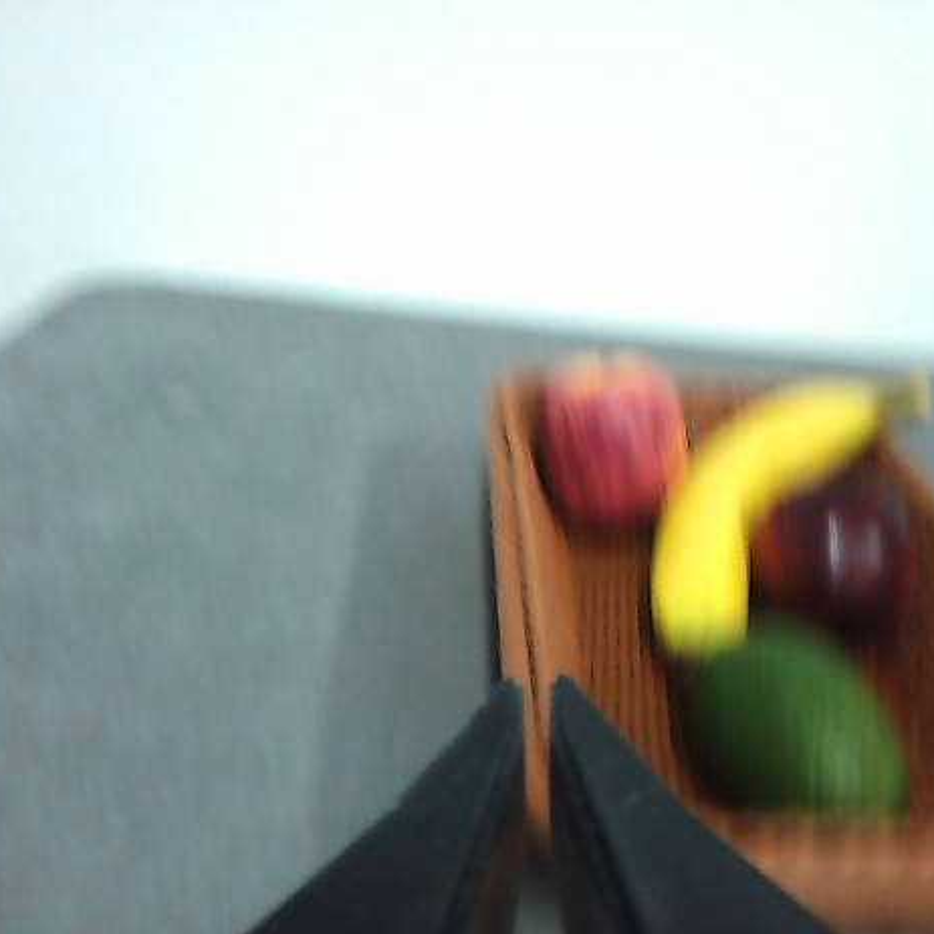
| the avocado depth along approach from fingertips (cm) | 14.1 |
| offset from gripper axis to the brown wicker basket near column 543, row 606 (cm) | right: 0.1; down: 7.7 |
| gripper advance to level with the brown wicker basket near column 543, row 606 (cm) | 17.3 |
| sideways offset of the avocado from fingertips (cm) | right: 8.1 |
